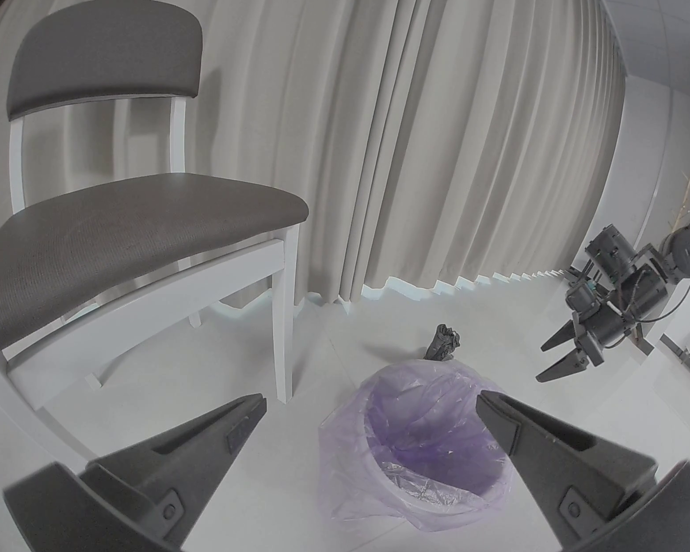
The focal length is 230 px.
Need depth of the surface at (421, 467) from the camera. A rough figure will do.
Answer:
12 inches
Need depth of the surface at (274, 295) from the camera. A rough figure will do.
Answer:
13 inches
Need depth of the surface at (262, 434) from the camera. A rough figure will do.
Answer:
16 inches
